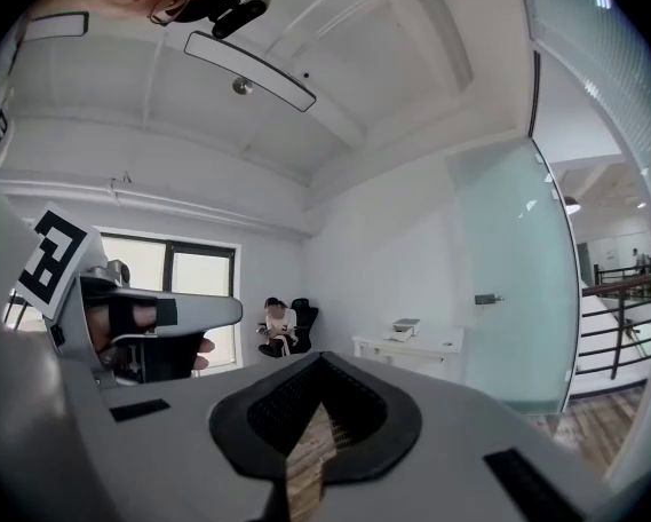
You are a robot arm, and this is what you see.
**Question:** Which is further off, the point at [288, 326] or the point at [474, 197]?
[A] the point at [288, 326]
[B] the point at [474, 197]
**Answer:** [A] the point at [288, 326]

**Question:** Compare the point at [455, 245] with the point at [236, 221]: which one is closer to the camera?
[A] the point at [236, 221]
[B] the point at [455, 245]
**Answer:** [B] the point at [455, 245]

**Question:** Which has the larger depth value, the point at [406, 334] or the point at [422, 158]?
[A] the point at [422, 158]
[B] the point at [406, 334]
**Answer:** [A] the point at [422, 158]

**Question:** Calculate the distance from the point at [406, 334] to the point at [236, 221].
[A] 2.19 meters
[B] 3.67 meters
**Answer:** [A] 2.19 meters

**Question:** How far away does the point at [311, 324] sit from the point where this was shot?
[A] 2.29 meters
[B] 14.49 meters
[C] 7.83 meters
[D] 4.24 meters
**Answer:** [A] 2.29 meters

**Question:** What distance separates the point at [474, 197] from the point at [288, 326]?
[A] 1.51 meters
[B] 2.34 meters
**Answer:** [B] 2.34 meters

